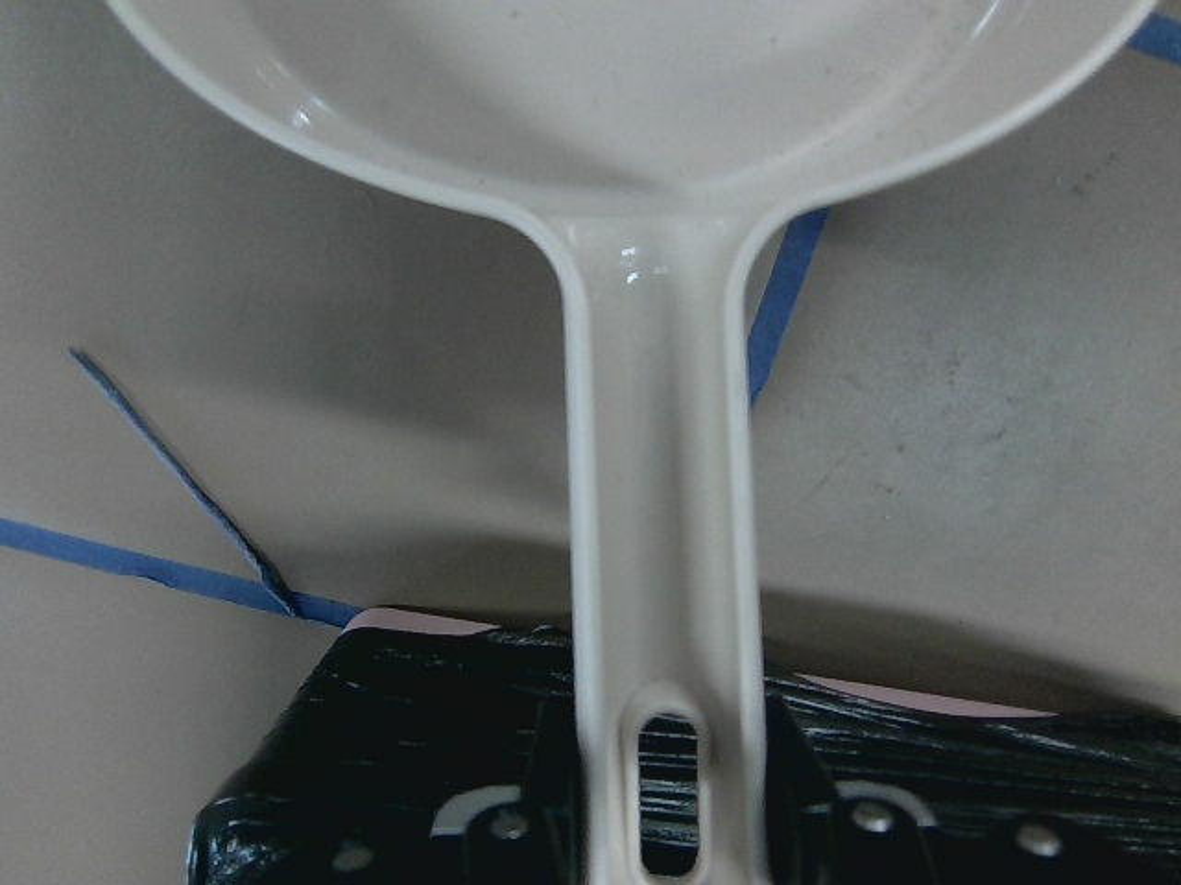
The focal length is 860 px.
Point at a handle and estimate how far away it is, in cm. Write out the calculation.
Location: (667, 581)
Opposite edges: (573, 555), (752, 548)
Size in the image = sqrt((752 - 573)^2 + (555 - 548)^2) = 179 px
Actual size: about 3.1 cm
Depth = focal length * actual size / size in the image = 860 * 3.1 / 179 = 14.9 cm
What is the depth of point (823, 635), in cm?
28.8
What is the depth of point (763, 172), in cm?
17.4
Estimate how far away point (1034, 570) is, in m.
0.283
